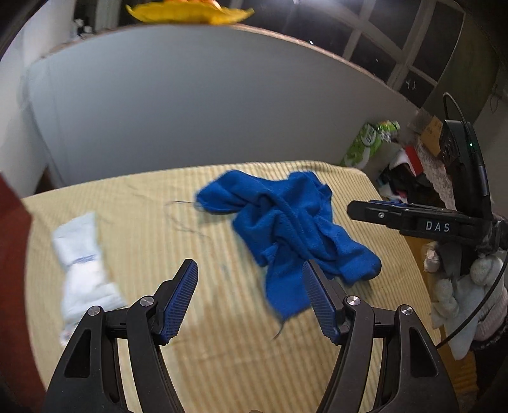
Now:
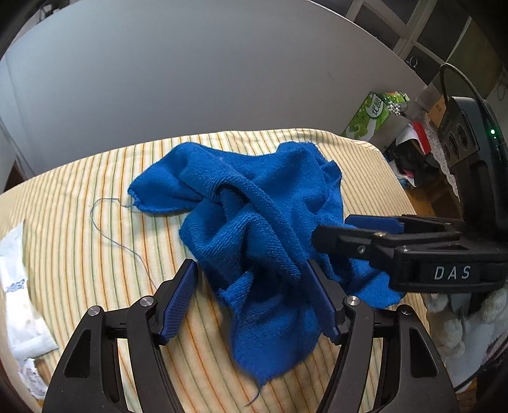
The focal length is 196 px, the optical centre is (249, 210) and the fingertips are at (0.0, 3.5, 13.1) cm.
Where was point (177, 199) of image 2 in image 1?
[229, 204]
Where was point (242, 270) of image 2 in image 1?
[270, 243]
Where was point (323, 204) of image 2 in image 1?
[318, 211]
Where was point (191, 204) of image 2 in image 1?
[238, 208]
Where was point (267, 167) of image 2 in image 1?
[282, 188]
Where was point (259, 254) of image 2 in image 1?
[281, 234]
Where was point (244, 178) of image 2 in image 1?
[273, 192]
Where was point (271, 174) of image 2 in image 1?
[285, 192]
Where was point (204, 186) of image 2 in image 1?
[252, 195]
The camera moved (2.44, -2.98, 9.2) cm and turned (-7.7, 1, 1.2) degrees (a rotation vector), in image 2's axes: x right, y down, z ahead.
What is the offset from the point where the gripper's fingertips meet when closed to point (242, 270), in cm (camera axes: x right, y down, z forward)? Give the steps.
In image 1: (270, 243)
Lens distortion: small
Corrected for the turn = (270, 243) rotated by (7.7, -1, -1.2) degrees = (267, 216)
Shift in y = 216 - 270 = -54 px
Pixels from centre = 216 - 210 = 6 px
Depth = (focal length * move down - pixels from centre * move ahead) / shift = (196 * (-2.98) - 6 * 9.2) / (-54) = (-584.08 - 55.2) / (-54) = -639.28 / (-54) = 11.8 cm
Right of the camera = (x - centre x) * depth / focal length = (242 - 249) * 11.8 / 196 = -0.4 cm
Down from the camera = (y - centre y) * depth / focal length = (270 - 210) * 11.8 / 196 = 3.6 cm
From the fingertips = (right, down, depth) - fingertips = (-0.4, 3.6, 11.8) - (0.0, 3.5, 13.1) = (-0.4, 0.1, -1.3) cm
Is that point where the fingertips would close? yes
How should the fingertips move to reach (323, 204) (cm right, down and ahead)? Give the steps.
In image 1: (318, 211)
Lens distortion: small
Corrected for the turn = (318, 211) rotated by (7.7, -1, -1.2) degrees = (314, 183)
Shift in y = 183 - 204 = -21 px
Pixels from centre = 183 - 210 = -27 px
Depth = (focal length * move down - pixels from centre * move ahead) / shift = (196 * (-2.98) - (-27) * 9.2) / (-21) = (-584.08 - (-248.4)) / (-21) = -335.68 / (-21) = 16.0 cm
Right of the camera ~ 6.3 cm
Down from the camera ~ -0.6 cm
From the fingertips = (right, down, depth) - fingertips = (6.3, -0.6, 16.0) - (0.0, 3.5, 13.1) = (6.3, -4.1, 2.9) cm
Is that point where the fingertips would close? no
